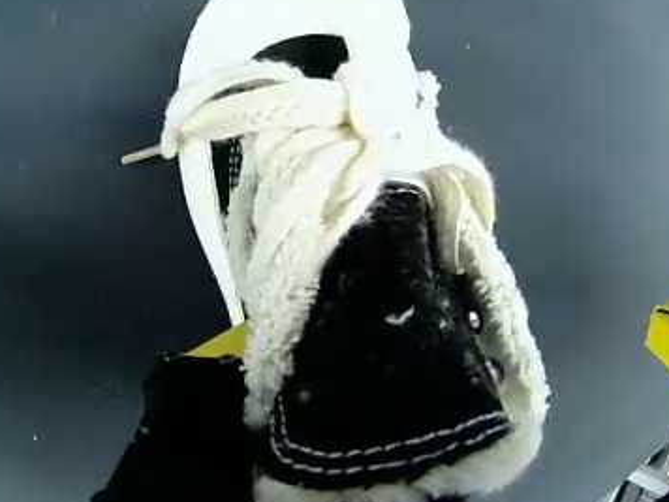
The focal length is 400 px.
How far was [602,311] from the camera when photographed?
9.35 inches

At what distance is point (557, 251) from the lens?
0.719ft

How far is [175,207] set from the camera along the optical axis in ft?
0.530

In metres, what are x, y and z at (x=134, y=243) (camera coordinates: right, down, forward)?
(-0.087, -0.001, 0.158)

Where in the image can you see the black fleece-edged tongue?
[378, 335]

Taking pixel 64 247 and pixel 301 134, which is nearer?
pixel 301 134

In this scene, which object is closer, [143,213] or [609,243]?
[143,213]

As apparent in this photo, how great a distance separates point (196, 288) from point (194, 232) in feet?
0.082

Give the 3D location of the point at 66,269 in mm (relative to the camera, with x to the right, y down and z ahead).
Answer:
(-119, 14, 151)

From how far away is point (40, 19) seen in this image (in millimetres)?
134

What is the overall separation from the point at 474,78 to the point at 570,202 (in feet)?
0.331

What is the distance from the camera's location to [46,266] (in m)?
0.148

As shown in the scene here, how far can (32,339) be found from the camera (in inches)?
5.82

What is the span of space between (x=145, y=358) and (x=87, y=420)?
0.051 meters

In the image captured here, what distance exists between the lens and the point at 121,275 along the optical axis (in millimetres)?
158

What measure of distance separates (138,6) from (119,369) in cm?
17.6

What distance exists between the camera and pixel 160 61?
15.4 centimetres
